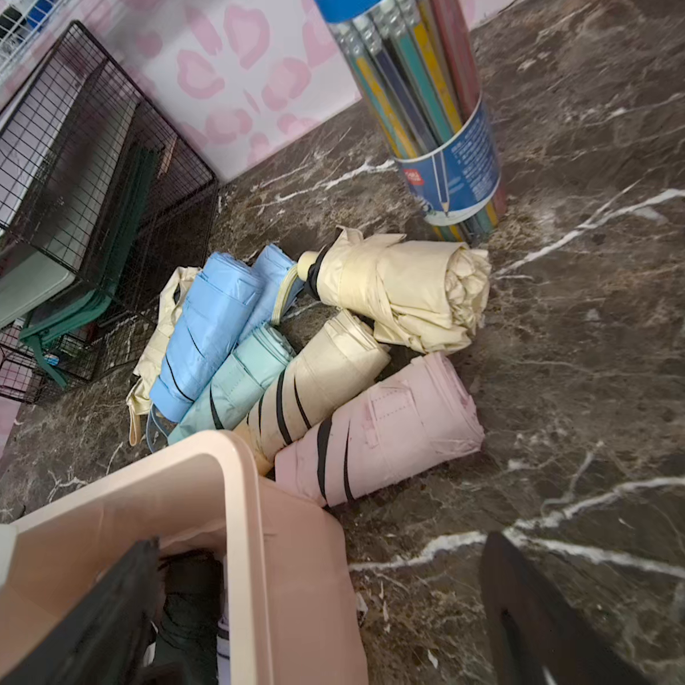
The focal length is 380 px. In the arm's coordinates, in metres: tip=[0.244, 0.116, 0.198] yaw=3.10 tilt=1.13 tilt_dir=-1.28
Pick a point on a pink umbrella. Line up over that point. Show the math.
Pink umbrella: at (383, 426)
Spot straight below the gripper: (487, 591)
Gap right in the image ≈ -0.035 m
Gap up in the image ≈ 0.087 m
Image right, in the arm's axes = (cos(yaw), sin(yaw)) = (cos(3.10), sin(3.10)) = (-0.999, 0.042)
Image up, in the arm's axes = (-sin(yaw), cos(yaw)) = (-0.042, -0.999)
Move = gap right × image right + gap up × image up = -0.035 × (-0.999, 0.042) + 0.087 × (-0.042, -0.999) = (0.031, -0.088) m
Target = tip + move = (0.244, 0.116) + (0.031, -0.088) = (0.275, 0.028) m
Distance to move = √(0.031² + (-0.088)²) = 0.093 m
Lined up to begin with (within 0.02 m)? 0.093 ≥ 0.02, so no
